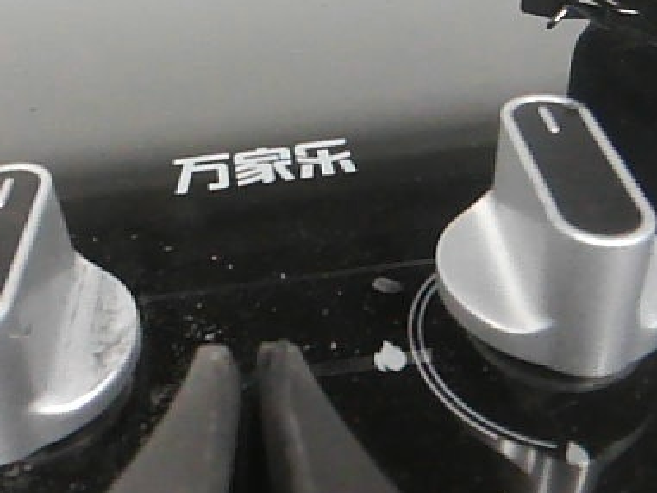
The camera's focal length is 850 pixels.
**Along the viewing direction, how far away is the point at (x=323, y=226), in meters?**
0.208

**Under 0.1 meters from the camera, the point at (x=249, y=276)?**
No

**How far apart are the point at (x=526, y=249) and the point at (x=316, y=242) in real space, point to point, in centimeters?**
6.4

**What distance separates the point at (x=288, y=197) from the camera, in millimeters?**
218

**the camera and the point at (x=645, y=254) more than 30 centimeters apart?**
No

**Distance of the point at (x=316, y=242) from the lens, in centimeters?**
20.4

